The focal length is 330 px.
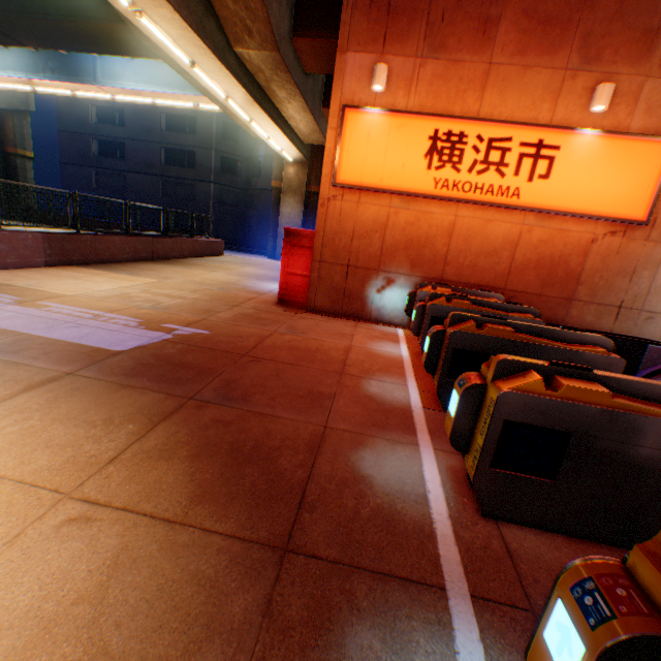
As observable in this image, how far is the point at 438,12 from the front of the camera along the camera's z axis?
267 inches

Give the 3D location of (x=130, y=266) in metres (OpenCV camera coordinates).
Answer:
(-7.00, -2.22, 11.57)

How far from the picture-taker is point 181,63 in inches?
380

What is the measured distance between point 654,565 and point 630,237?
8794mm

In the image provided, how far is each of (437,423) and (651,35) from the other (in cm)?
874

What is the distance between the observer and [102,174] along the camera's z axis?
3425cm

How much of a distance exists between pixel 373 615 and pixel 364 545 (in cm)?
41

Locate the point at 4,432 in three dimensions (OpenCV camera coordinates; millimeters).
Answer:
(-2696, 842, 2734)

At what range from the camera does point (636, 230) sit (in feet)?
23.6

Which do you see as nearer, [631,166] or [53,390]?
[53,390]

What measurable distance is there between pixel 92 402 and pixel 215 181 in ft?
113

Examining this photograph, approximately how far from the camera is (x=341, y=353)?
5801 millimetres

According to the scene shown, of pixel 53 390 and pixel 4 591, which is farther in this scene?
pixel 53 390

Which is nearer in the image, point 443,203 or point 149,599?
point 149,599

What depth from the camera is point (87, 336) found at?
4.96m

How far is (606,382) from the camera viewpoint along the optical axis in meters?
2.39

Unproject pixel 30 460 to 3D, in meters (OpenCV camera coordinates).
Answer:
(-2.26, 0.97, 2.48)

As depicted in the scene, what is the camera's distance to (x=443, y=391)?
4.17 meters

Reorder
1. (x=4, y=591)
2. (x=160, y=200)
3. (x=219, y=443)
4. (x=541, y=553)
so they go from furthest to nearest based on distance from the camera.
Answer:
(x=160, y=200) → (x=219, y=443) → (x=541, y=553) → (x=4, y=591)

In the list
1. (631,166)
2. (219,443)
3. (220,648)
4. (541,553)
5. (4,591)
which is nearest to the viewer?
(220,648)

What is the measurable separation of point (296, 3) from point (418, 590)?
557 inches

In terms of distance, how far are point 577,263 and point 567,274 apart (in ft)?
0.96

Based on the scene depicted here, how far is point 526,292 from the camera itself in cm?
782
